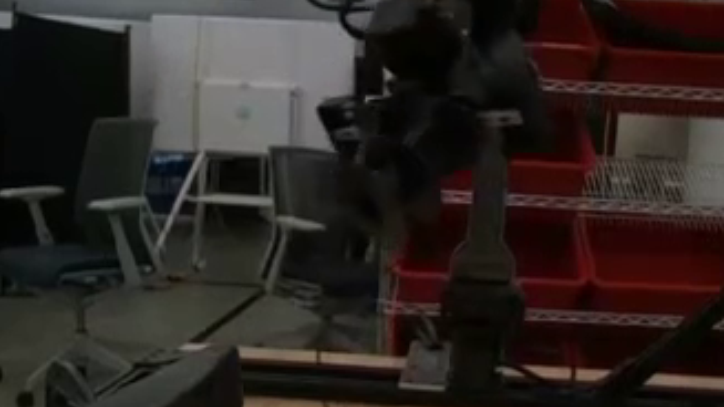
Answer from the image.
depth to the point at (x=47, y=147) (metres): 3.815
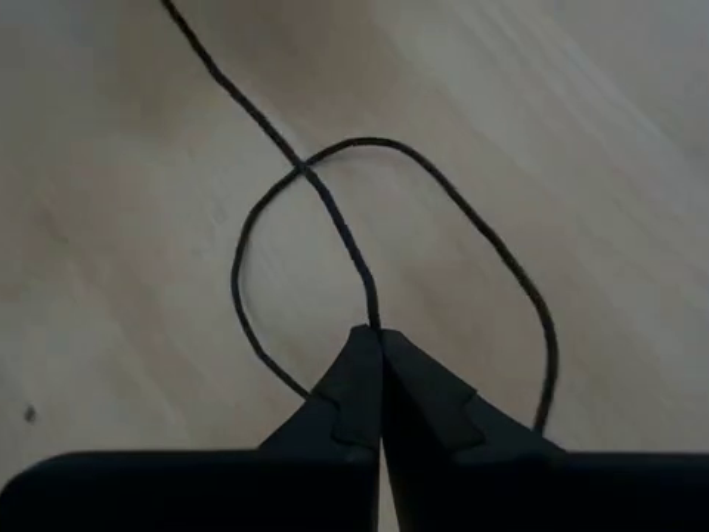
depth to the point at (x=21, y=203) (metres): 0.164
